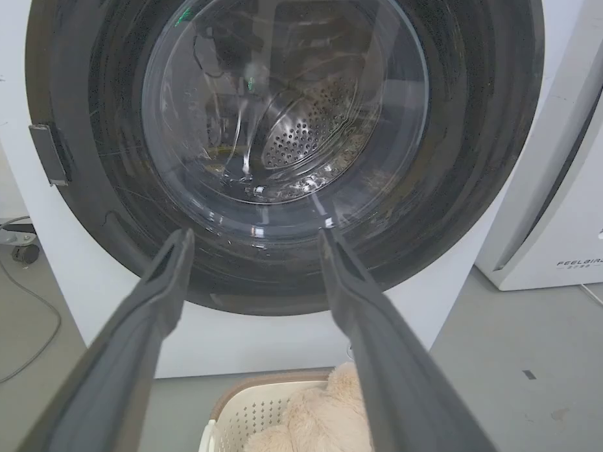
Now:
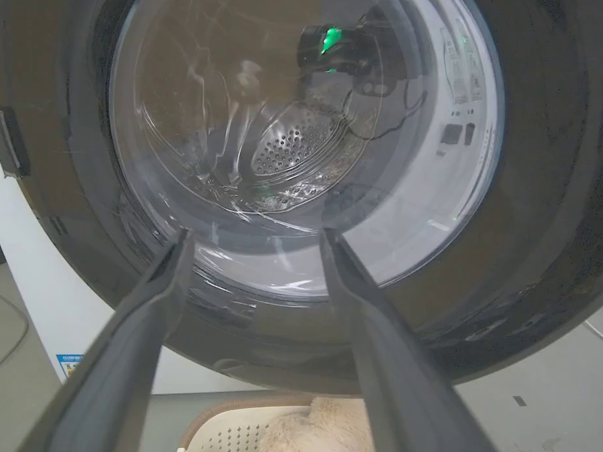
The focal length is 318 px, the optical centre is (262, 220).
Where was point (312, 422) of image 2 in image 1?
[329, 394]
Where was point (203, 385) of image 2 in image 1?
[227, 366]
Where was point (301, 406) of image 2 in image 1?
[319, 380]
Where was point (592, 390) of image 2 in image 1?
[601, 362]
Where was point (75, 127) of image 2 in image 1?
[107, 136]
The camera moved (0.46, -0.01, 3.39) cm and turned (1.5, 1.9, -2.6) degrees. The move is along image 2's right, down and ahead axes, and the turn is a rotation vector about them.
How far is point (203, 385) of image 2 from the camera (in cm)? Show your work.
Same point in image 1: (227, 366)
Lens distortion: small
With the camera's turn undone = (227, 366) rotated by (-1.5, -1.9, 2.6) degrees = (209, 375)
Parallax in y = 375 - 385 = -10 px
Pixels from centre = 375 - 220 = 155 px
Depth = (focal length × move down - pixels from centre × move ahead) / parallax = (318 × (-0.01) - 155 × 3.39) / (-10) = (-3.18 - 525.45) / (-10) = -528.63 / (-10) = 52.9 cm
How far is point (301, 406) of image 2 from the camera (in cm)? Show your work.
Same point in image 1: (319, 380)
Lens distortion: small
With the camera's turn undone = (319, 380) rotated by (-1.5, -1.9, 2.6) degrees = (301, 392)
Parallax in y = 392 - 406 = -14 px
Pixels from centre = 392 - 220 = 172 px
Depth = (focal length × move down - pixels from centre × move ahead) / parallax = (318 × (-0.01) - 172 × 3.39) / (-14) = (-3.18 - 583.08) / (-14) = -586.26 / (-14) = 41.9 cm
